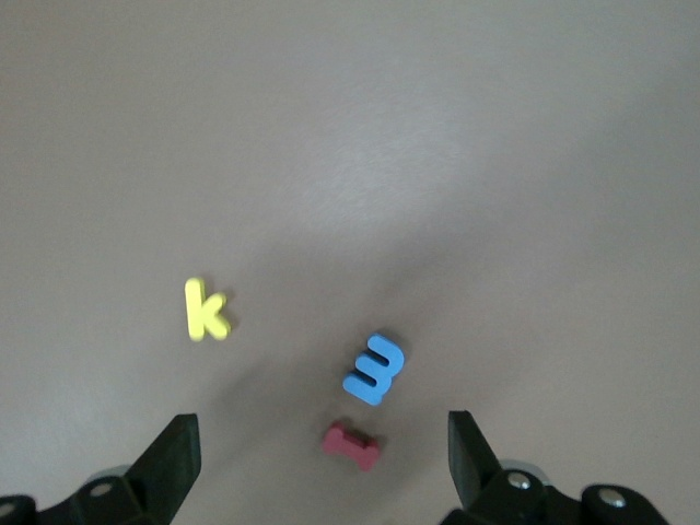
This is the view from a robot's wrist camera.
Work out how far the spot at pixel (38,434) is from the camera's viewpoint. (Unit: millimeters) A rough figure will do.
246 mm
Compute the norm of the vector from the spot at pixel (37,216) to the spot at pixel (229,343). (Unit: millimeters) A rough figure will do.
127 mm
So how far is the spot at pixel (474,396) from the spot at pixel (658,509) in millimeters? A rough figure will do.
133 mm
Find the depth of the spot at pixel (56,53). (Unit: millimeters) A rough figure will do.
224 mm
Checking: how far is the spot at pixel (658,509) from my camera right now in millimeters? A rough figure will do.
252 mm
